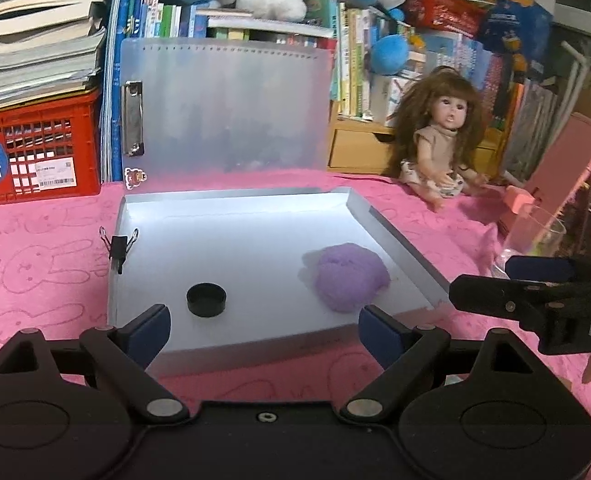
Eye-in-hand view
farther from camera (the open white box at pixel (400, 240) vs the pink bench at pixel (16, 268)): the open white box
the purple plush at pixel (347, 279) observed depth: 30.6 centimeters
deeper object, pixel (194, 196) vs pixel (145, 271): pixel (194, 196)
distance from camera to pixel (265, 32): 45.9 centimeters
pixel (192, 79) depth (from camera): 41.1 centimeters
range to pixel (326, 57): 48.0 centimeters
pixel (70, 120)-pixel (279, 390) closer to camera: pixel (279, 390)
